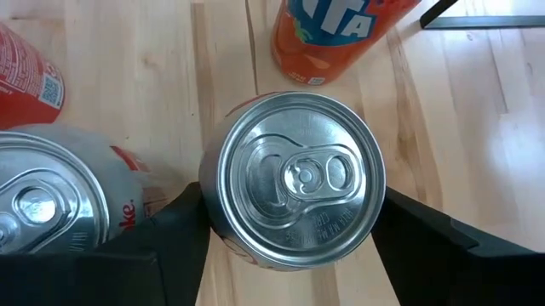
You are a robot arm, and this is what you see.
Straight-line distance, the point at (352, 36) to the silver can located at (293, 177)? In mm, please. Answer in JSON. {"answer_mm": 98}
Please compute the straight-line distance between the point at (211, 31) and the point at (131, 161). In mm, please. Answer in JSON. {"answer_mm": 151}
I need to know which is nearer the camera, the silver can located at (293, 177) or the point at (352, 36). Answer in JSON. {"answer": "silver can located at (293, 177)"}
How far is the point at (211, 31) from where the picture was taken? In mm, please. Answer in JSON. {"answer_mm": 214}
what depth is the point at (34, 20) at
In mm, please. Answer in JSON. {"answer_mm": 192}
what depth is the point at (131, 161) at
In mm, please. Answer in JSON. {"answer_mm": 97}
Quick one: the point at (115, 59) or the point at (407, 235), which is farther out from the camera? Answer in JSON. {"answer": "point at (115, 59)"}
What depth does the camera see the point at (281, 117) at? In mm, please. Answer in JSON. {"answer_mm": 87}
